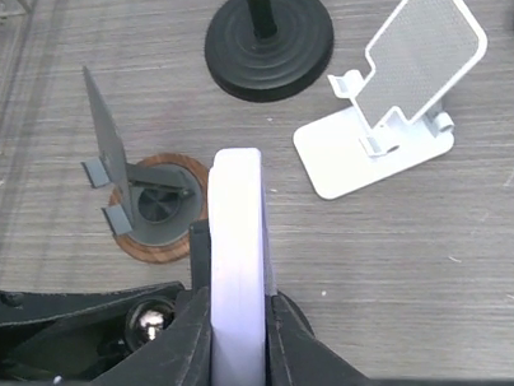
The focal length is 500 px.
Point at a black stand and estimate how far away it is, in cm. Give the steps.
Location: (269, 38)
Opposite edges: (214, 15), (330, 58)
Size in the image = sqrt((330 - 214)**2 + (58 - 15)**2) = 124 px
Actual size ~ 10.9 cm
Depth = focal length * actual size / size in the image = 500 * 10.9 / 124 = 44.0 cm
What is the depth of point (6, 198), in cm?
43.6
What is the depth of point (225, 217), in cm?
12.1
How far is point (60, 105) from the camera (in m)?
0.45
